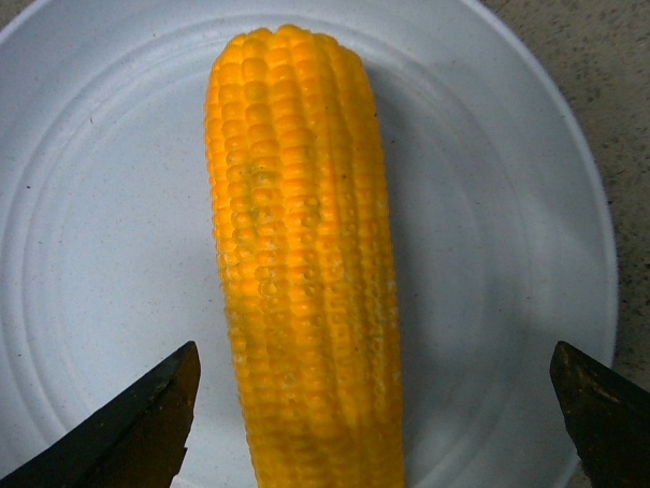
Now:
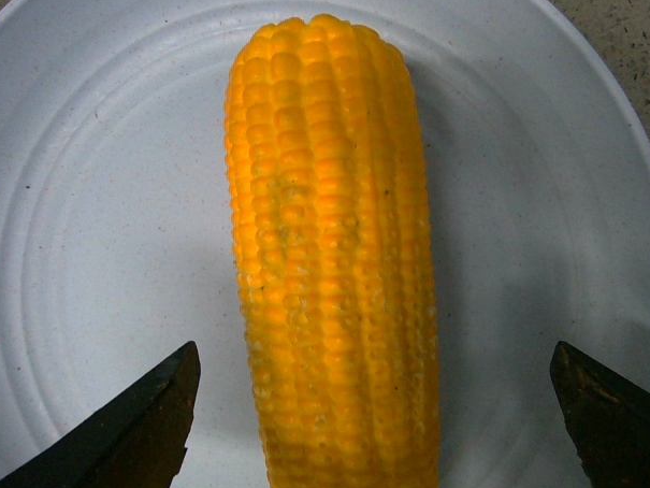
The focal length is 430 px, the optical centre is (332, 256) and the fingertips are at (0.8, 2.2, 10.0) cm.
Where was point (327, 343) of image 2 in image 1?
[293, 309]
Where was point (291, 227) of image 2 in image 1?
[261, 208]
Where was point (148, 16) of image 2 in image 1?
[138, 31]
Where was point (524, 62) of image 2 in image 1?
[473, 64]
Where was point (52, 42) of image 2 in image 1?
[51, 55]
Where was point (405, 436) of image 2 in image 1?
[366, 394]
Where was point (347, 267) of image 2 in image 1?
[310, 241]
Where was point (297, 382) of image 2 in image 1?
[268, 345]
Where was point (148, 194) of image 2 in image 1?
[139, 191]
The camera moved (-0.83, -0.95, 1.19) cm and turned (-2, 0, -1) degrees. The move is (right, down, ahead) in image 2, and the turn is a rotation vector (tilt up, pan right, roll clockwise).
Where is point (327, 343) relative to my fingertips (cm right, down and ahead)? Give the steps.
Match in image 1: (293, 309)
Lens distortion: small
Corrected for the turn = (293, 309) rotated by (2, 0, 1) degrees = (292, 293)
Shift in y = 293 - 343 = -50 px
Pixels from centre = 293 - 256 = 37 px
Depth = (focal length × move down - pixels from centre × move ahead) / shift = (430 × (-0.95) - 37 × 1.19) / (-50) = (-408.5 - 44.03) / (-50) = -452.53 / (-50) = 9.1 cm
Right of the camera = (x - centre x) × depth / focal length = (327 - 332) × 9.1 / 430 = -0.1 cm
Down from the camera = (y - centre y) × depth / focal length = (343 - 256) × 9.1 / 430 = 1.8 cm
Offset = (right, down, depth) - fingertips = (-0.1, 1.8, 9.1) - (0.8, 2.2, 10.0) = (-0.9, -0.4, -0.9) cm
Would the fingertips close on that exact spot? yes
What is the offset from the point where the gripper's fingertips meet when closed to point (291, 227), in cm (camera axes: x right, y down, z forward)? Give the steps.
Match in image 1: (261, 208)
Lens distortion: small
Corrected for the turn = (261, 208) rotated by (2, 0, 1) degrees = (262, 191)
Shift in y = 191 - 227 = -36 px
Pixels from centre = 191 - 256 = -65 px
Depth = (focal length × move down - pixels from centre × move ahead) / shift = (430 × (-0.95) - (-65) × 1.19) / (-36) = (-408.5 - (-77.35)) / (-36) = -331.15 / (-36) = 9.2 cm
Right of the camera = (x - centre x) × depth / focal length = (291 - 332) × 9.2 / 430 = -0.9 cm
Down from the camera = (y - centre y) × depth / focal length = (227 - 256) × 9.2 / 430 = -0.6 cm
Offset = (right, down, depth) - fingertips = (-0.9, -0.6, 9.2) - (0.8, 2.2, 10.0) = (-1.7, -2.8, -0.8) cm
Would the fingertips close on that exact spot? no
